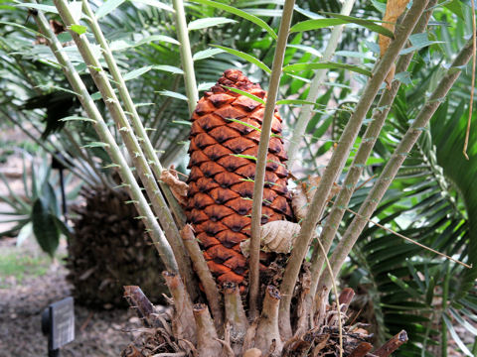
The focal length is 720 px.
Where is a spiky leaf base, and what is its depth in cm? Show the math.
Pixel: (110, 251)
Edges: (97, 187), (121, 306)
Span in pixels = √((121 - 97)² + (306 - 187)²) = 121 px
True span ≈ 49.2 cm
Depth = focal length × true span / span in pixels = 720 × 49.2 / 121 = 292.8 cm
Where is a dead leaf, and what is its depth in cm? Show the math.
Pixel: (275, 237)
Edges: (241, 249), (300, 228)
Span in pixels = √((300 - 241)² + (249 - 228)²) = 63 px
True span ≈ 10.3 cm
Depth = focal length × true span / span in pixels = 720 × 10.3 / 63 = 117.7 cm
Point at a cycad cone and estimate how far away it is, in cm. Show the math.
Pixel: (233, 175)
Edges: (229, 282), (235, 69)
Span in pixels = √((235 - 229)² + (282 - 69)²) = 213 px
True span ≈ 37.0 cm
Depth = focal length × true span / span in pixels = 720 × 37.0 / 213 = 125.1 cm
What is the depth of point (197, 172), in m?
1.284
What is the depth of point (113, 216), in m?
2.887
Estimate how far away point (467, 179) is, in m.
1.673
